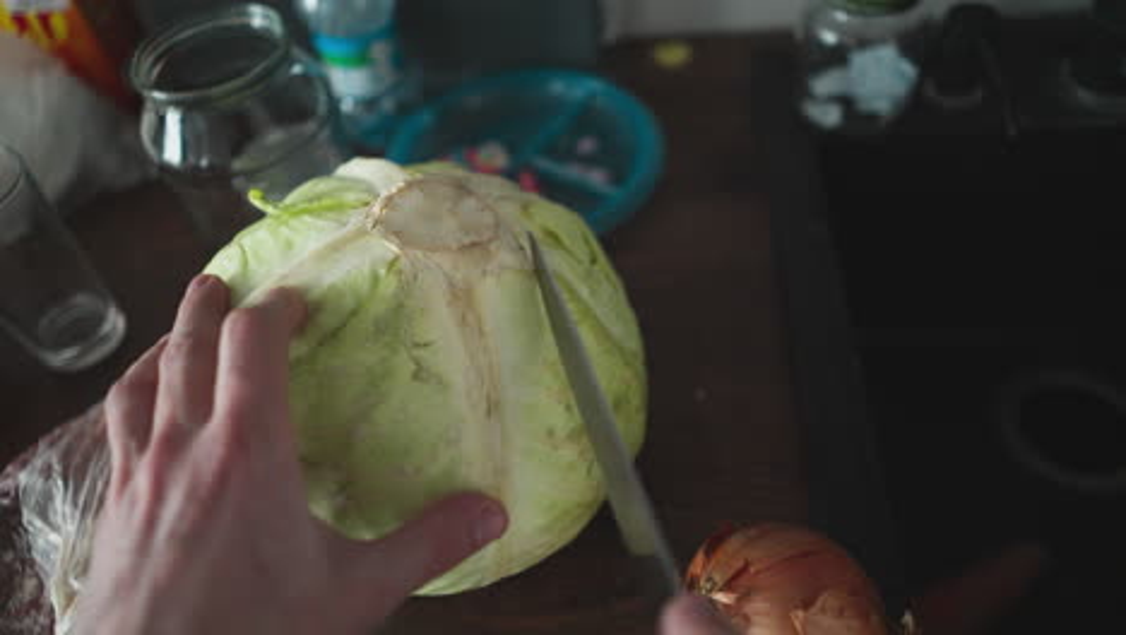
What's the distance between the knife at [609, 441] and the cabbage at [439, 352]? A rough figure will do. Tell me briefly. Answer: Best guess: 9 centimetres.
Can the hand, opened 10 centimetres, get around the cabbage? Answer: no
